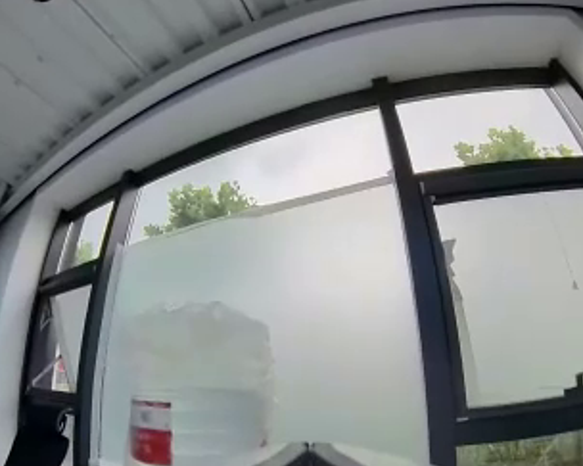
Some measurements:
**Question:** What's the distance to the bottle at (186,390) from the camera position?
**Answer:** 36.0 cm

**Question:** Tell me the distance from the viewpoint to the point at (514,459).
**Answer:** 52.9 cm

**Question:** Tell me the distance from the camera to the point at (257,37).
**Answer:** 132.5 cm

